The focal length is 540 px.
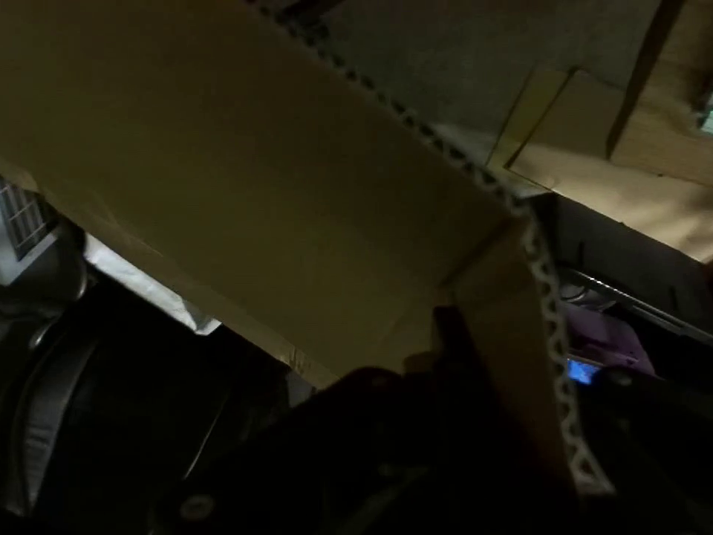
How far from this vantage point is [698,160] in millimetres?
371

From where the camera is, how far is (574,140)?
1149 millimetres

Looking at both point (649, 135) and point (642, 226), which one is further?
point (642, 226)

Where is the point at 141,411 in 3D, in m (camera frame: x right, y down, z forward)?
(-0.511, 0.343, 1.308)

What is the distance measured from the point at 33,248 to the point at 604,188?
1.386 m

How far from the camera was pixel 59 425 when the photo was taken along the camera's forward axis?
49.40 inches

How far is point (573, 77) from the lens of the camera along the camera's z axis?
1.072m

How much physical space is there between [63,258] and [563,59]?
132.8cm

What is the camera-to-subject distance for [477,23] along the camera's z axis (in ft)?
3.494

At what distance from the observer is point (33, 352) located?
4.357 ft

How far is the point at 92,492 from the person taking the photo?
1210 millimetres

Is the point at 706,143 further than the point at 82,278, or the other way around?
the point at 82,278

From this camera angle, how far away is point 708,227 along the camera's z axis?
3.908 feet

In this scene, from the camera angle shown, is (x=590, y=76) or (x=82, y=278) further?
(x=82, y=278)

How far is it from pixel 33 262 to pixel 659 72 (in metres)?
1.495

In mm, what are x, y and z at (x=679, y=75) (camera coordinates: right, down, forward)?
(204, -121, 340)

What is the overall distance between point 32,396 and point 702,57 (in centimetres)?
139.7
